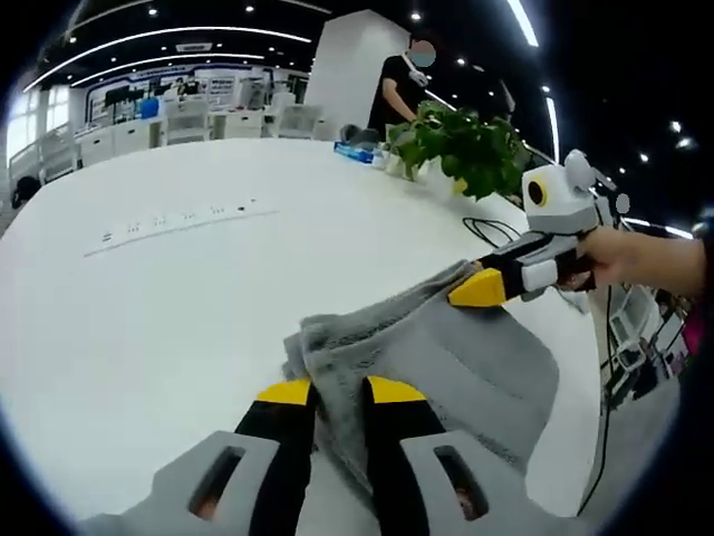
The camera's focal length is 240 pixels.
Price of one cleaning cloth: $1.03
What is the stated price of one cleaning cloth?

One cleaning cloth costs $1.03.

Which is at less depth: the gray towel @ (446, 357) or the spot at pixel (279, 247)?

The gray towel @ (446, 357) is nearer.

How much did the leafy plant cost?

Can't tell from the photo.

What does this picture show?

Two grippers with yellow tips hold a gray cloth over a large white table in an office, with a leafy green plant and a person in dark clothing in the background.

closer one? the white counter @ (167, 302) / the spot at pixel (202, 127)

The white counter @ (167, 302).

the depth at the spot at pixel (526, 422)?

It's about 4.1 in away.

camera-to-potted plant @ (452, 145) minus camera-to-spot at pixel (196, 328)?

Close to 12.5 in.

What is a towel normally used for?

Drying or wiping things.

